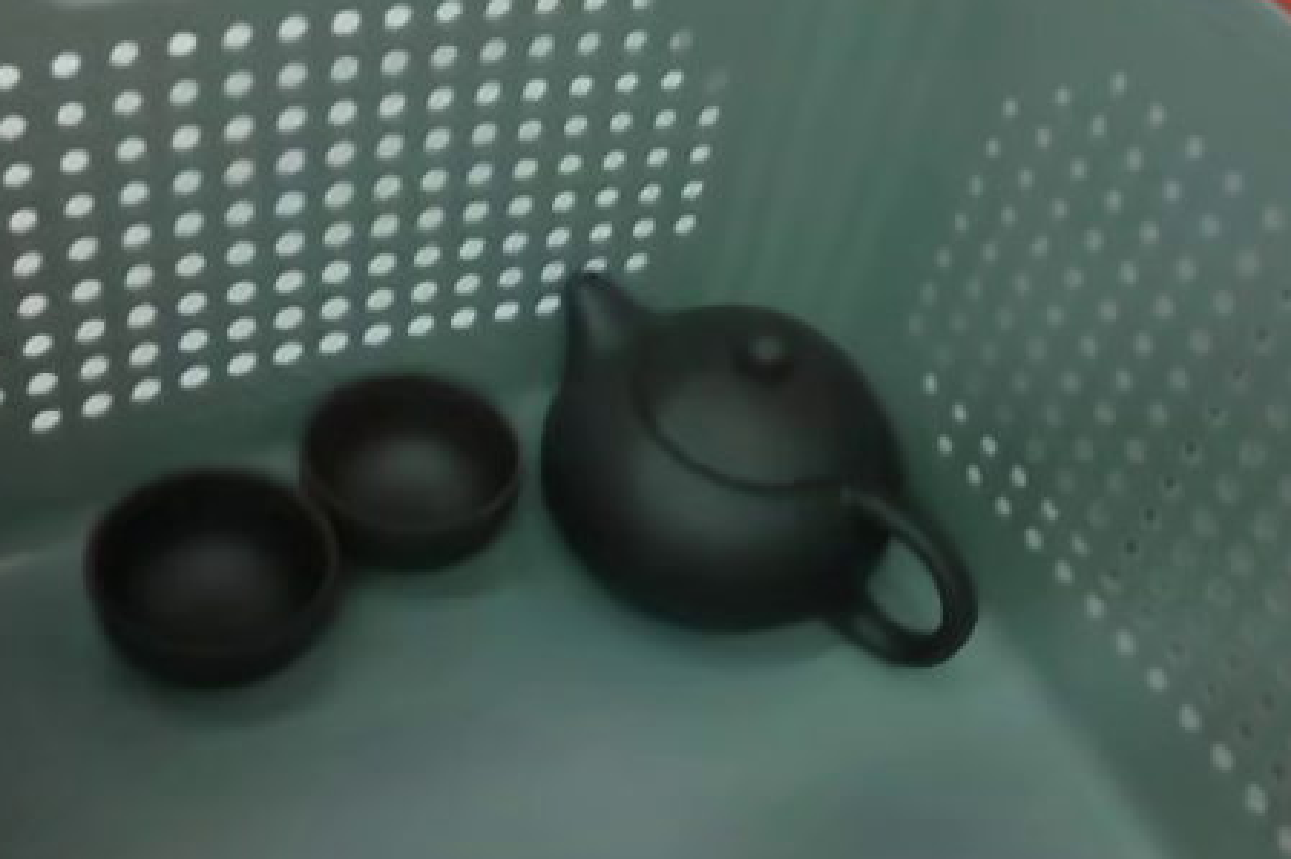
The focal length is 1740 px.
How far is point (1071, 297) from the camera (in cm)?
36.3
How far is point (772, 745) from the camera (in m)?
0.37
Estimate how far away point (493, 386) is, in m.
0.42
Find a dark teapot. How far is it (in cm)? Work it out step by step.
Position in the image: (723, 481)
Edges: (743, 626), (795, 321)
Size in pixels = sqrt((795 - 743)^2 + (626 - 321)^2) = 309 px
Actual size ≈ 6.9 cm
Distance from the camera = focal length * actual size / size in pixels = 1740 * 6.9 / 309 = 38.9 cm
